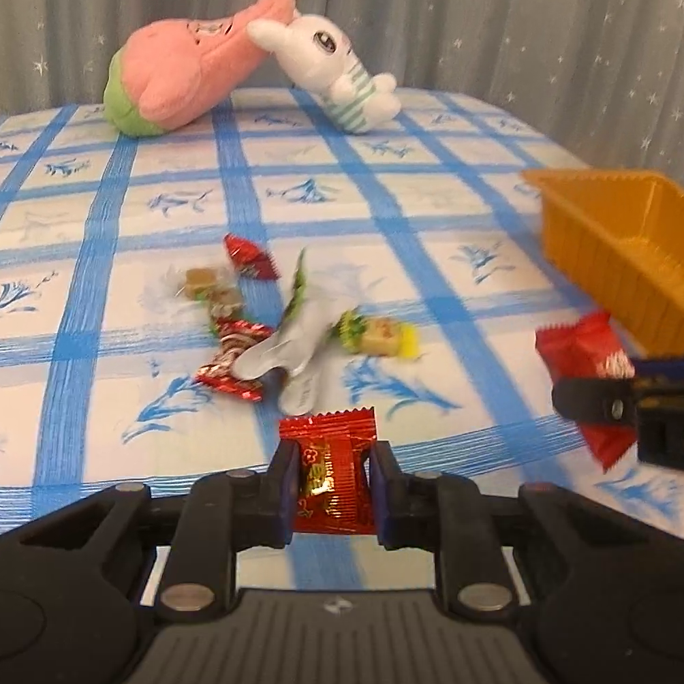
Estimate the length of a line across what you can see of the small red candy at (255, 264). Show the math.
True size ≈ 4.2 cm
Edges: (224, 242), (275, 279)
Apparent size = √((275 − 224)² + (279 − 242)²) = 63 px
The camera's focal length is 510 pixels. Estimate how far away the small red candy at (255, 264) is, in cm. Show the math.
Distance from the camera = focal length × true size / apparent size = 510 × 4.2 / 63 = 34.0 cm
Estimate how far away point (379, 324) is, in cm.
29.4
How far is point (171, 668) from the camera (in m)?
0.05
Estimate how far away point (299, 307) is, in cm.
28.0
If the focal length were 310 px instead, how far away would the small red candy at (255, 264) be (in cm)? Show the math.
Distance from the camera = focal length × true size / apparent size = 310 × 4.2 / 63 = 20.7 cm
